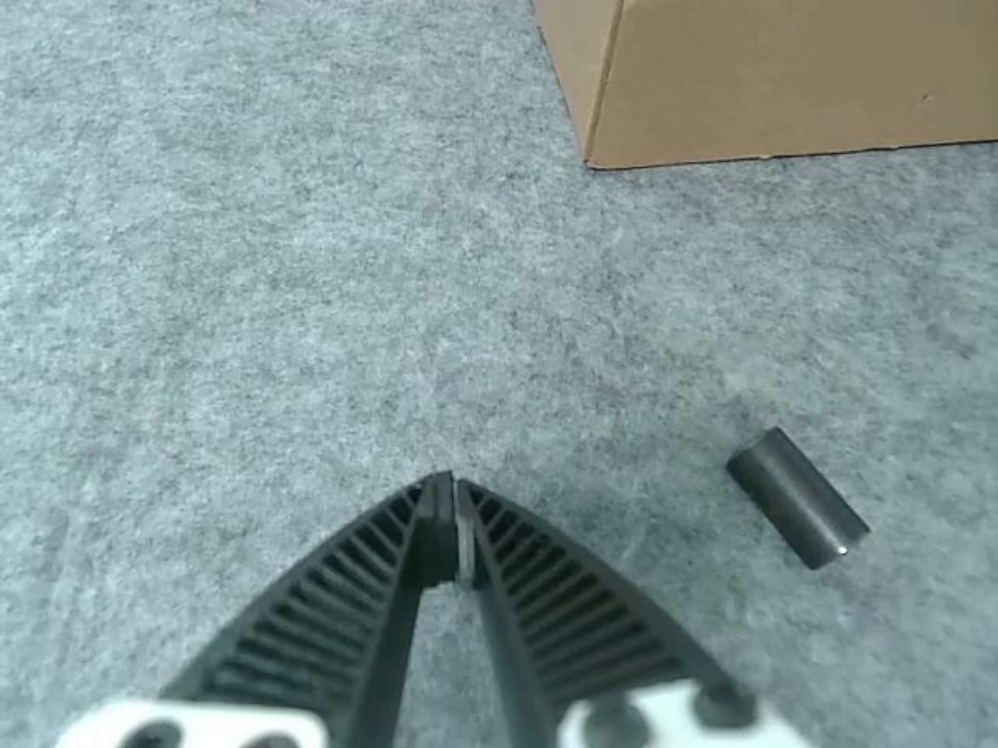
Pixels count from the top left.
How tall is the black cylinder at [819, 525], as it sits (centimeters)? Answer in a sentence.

Its top is 1.5 centimetres up.

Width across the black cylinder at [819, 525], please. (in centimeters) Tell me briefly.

Maybe 1.7 centimetres.

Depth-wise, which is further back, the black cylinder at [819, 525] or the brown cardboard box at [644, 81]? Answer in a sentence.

It would be the brown cardboard box.

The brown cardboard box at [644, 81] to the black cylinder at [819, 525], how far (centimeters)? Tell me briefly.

Straight line: 14.0 centimetres.

